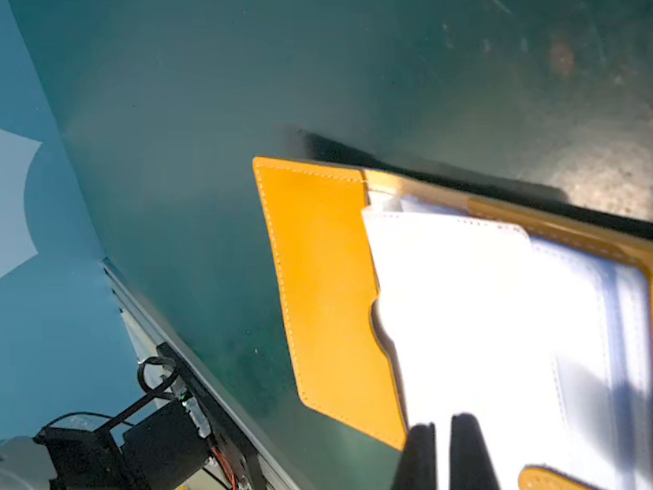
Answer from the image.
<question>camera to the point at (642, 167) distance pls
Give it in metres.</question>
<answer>It's roughly 0.09 metres from the lens.</answer>
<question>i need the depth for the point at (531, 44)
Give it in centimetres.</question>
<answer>10 centimetres or so.</answer>
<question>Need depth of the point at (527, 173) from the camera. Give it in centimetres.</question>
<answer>Roughly 12 centimetres from the viewpoint.</answer>
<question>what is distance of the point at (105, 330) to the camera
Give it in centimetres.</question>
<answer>The camera is 82 centimetres from the point at (105, 330).</answer>
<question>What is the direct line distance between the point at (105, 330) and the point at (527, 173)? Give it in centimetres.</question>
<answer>Around 79 centimetres.</answer>
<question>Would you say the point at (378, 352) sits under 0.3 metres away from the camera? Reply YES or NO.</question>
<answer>YES</answer>
